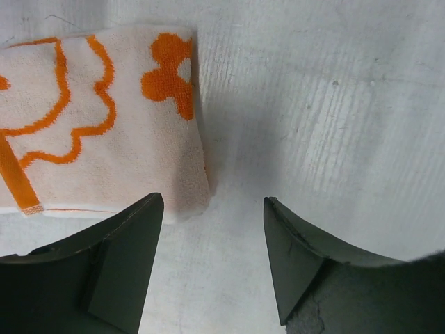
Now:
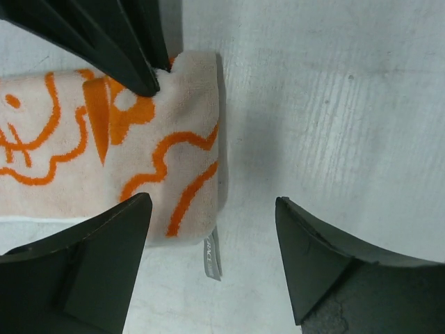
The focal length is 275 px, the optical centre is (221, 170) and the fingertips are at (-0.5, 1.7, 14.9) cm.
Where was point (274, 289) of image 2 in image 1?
[245, 294]
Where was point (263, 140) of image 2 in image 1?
[240, 142]
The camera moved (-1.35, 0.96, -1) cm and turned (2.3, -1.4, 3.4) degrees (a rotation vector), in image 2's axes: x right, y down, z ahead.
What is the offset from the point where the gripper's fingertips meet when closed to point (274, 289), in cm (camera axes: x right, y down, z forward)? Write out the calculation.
In image 1: (245, 294)
Lens distortion: small
With the camera's turn undone = (245, 294) rotated by (-2.3, 1.4, -3.4) degrees = (260, 306)
Shift in y = 306 - 289 = 17 px
Pixels from centre = 306 - 170 = 136 px
Depth = (focal length * move down - pixels from centre * move ahead) / shift = (275 * 0.96 - 136 * (-1)) / 17 = (264 - (-136)) / 17 = 400 / 17 = 23.5 cm
Right of the camera: about 4.7 cm
Down from the camera: about 10.3 cm
From the fingertips = (right, down, depth) - fingertips = (4.7, 10.3, 23.5) - (-0.5, 1.7, 14.9) = (5.2, 8.6, 8.6) cm
If I closed now, would that point be between the fingertips? no
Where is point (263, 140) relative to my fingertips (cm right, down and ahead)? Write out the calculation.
In image 1: (240, 142)
Lens distortion: small
With the camera's turn undone = (240, 142) rotated by (-2.3, 1.4, -3.4) degrees = (245, 152)
Shift in x = 245 - 263 = -18 px
Pixels from centre = 245 - 221 = 24 px
Depth = (focal length * move right - pixels from centre * move ahead) / shift = (275 * (-1.35) - 24 * (-1)) / (-18) = (-371.25 - (-24)) / (-18) = -347.25 / (-18) = 19.3 cm
Right of the camera = (x - centre x) * depth / focal length = (263 - 221) * 19.3 / 275 = 2.9 cm
Down from the camera = (y - centre y) * depth / focal length = (140 - 170) * 19.3 / 275 = -2.1 cm
From the fingertips = (right, down, depth) - fingertips = (2.9, -2.1, 19.3) - (-0.5, 1.7, 14.9) = (3.4, -3.8, 4.4) cm
If I closed now, would that point be between the fingertips? no
